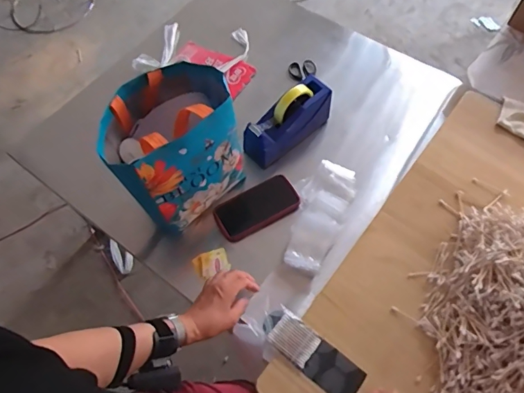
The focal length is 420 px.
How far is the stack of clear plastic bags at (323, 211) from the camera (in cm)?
85.5
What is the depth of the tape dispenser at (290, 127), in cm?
90.4
